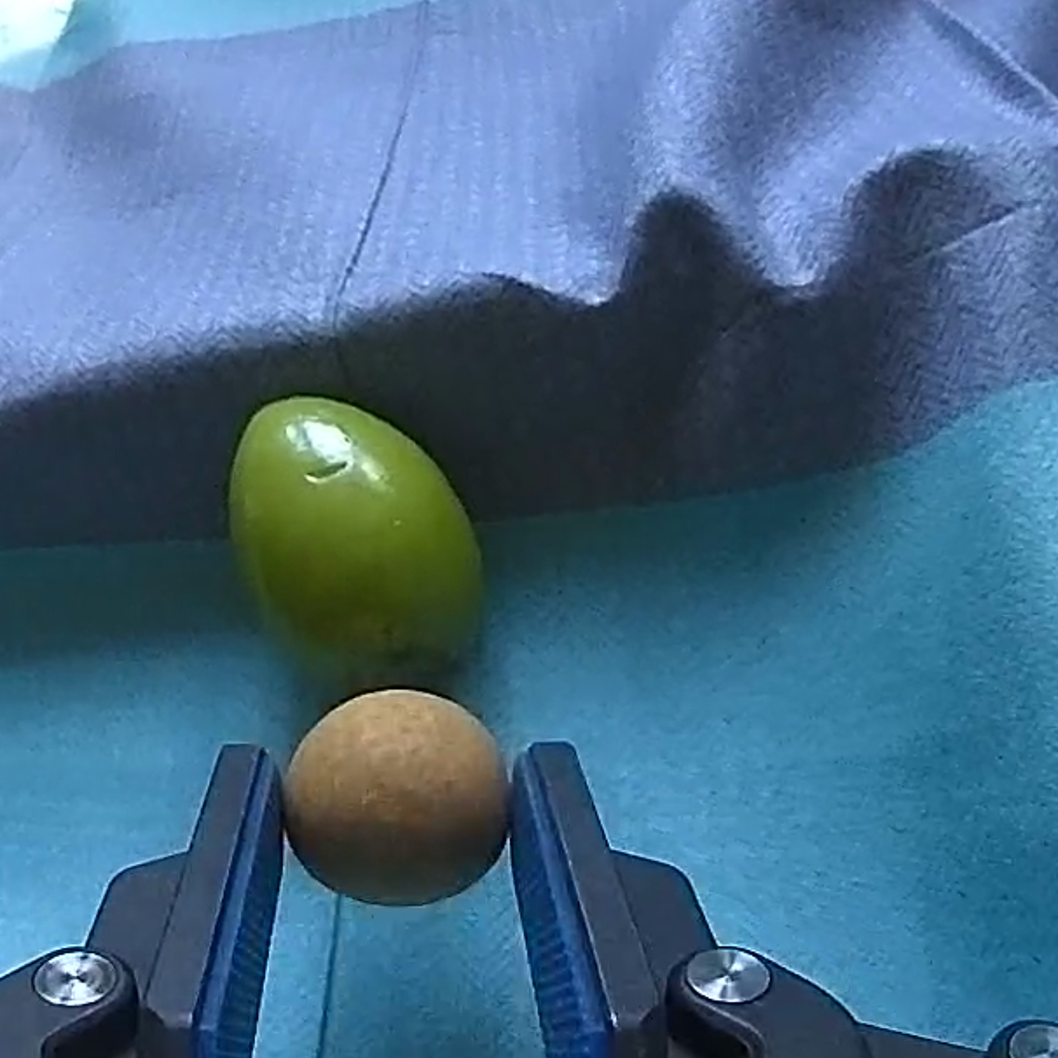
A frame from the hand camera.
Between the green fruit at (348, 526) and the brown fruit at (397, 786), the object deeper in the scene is the green fruit.
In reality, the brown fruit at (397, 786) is 0.024 metres wide.
